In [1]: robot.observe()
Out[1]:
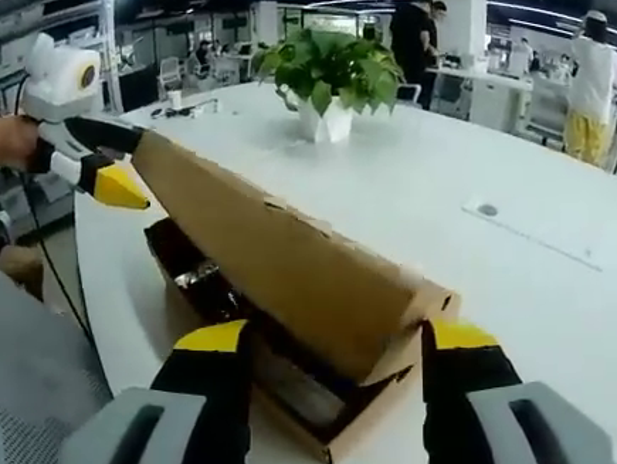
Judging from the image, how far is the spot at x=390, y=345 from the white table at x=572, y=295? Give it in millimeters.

386

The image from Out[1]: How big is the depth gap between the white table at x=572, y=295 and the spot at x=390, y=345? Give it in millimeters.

193

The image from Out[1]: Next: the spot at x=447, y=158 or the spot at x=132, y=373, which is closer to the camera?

spot at x=132, y=373

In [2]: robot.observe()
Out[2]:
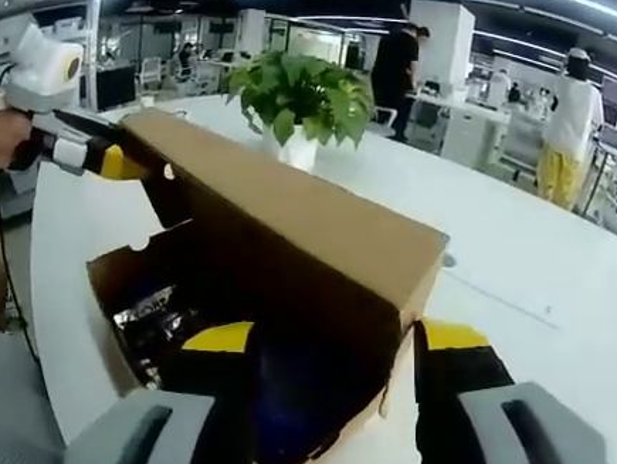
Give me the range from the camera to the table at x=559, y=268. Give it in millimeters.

457

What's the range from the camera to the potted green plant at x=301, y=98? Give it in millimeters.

600

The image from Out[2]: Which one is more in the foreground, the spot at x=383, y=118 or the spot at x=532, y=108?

spot at x=383, y=118

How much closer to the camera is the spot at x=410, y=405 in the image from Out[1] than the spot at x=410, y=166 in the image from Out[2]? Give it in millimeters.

641

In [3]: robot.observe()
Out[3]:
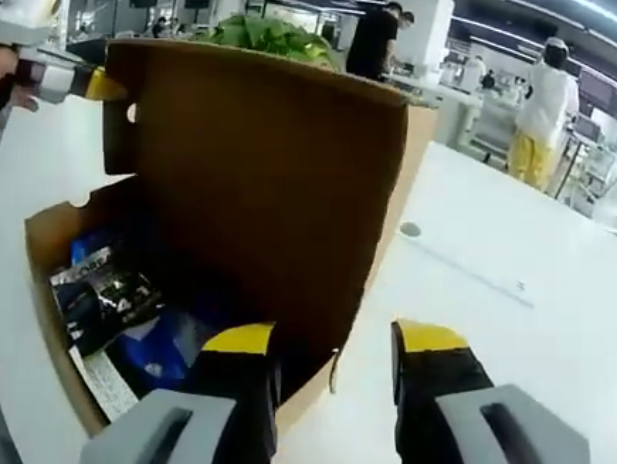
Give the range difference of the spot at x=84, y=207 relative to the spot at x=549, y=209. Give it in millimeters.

-377

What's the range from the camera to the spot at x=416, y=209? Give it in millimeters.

528

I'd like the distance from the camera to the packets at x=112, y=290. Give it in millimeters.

218

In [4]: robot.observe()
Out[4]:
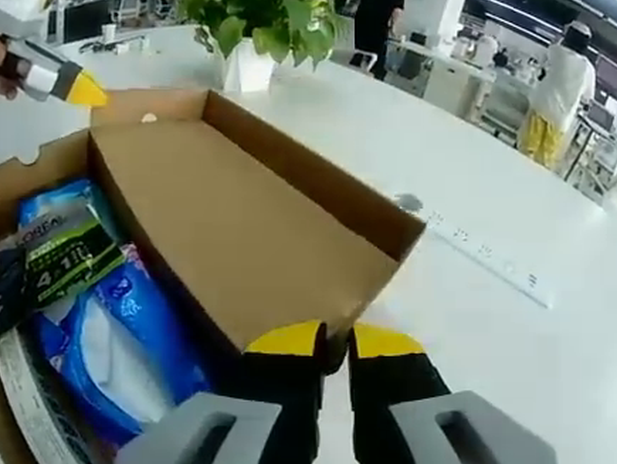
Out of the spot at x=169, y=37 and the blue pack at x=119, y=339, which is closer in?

blue pack at x=119, y=339

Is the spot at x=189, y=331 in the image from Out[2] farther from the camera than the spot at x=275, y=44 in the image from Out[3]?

no

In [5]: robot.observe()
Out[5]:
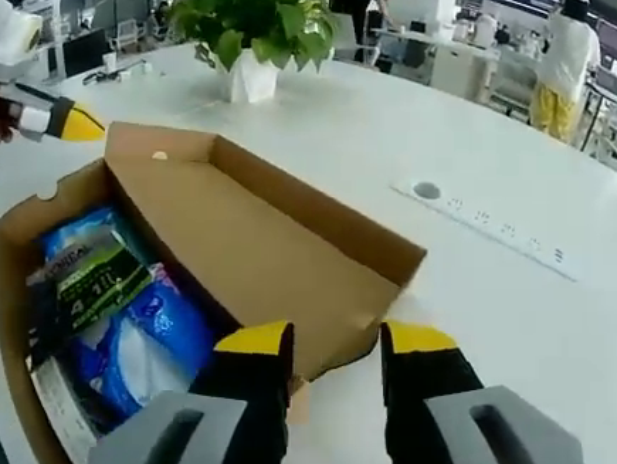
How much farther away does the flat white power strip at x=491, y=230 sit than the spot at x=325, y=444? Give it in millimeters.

161

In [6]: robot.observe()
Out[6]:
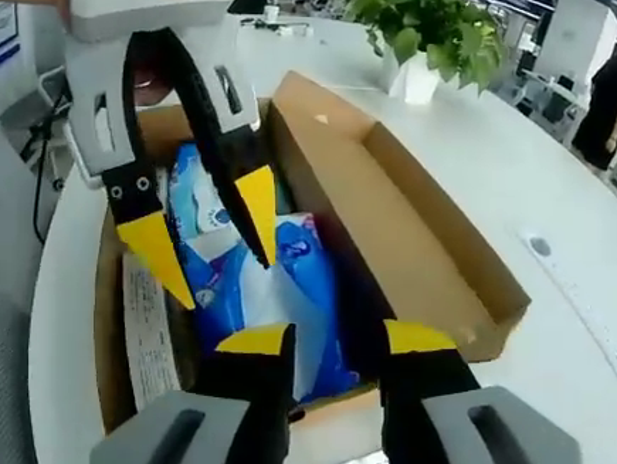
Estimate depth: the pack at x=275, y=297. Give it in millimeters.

168

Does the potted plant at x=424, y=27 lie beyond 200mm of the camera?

yes

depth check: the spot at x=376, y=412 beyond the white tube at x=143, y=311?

yes

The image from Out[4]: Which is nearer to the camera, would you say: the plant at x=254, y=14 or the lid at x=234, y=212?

lid

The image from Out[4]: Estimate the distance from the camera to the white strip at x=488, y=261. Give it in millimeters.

332

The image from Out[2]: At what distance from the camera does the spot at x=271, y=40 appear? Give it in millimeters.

5541

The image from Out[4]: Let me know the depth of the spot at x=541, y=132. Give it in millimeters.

1820

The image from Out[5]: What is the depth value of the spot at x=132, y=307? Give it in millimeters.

158

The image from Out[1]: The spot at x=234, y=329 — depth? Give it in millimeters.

103

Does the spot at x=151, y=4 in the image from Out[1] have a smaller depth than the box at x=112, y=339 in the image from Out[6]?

no

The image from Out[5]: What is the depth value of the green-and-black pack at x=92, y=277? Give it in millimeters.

189

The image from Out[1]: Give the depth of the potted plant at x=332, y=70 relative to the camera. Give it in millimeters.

595

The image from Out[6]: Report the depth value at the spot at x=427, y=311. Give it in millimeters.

171

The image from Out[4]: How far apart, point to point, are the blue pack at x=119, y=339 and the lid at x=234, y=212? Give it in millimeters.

122

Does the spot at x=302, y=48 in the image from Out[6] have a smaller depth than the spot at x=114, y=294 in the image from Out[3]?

no

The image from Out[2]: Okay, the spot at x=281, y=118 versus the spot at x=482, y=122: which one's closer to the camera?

spot at x=281, y=118

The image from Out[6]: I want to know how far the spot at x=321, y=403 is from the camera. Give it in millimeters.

114

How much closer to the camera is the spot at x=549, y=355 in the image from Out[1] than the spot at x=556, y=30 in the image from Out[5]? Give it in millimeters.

1030

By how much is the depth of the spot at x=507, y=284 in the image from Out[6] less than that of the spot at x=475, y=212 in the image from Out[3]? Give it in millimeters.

332

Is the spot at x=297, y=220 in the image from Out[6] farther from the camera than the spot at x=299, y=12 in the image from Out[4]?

no

